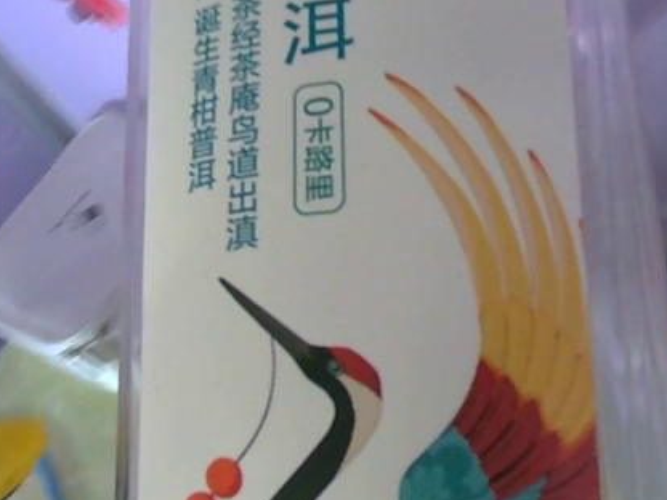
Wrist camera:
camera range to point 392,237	65 millimetres
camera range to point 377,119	68 millimetres
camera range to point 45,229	645 millimetres
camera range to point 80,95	770 millimetres
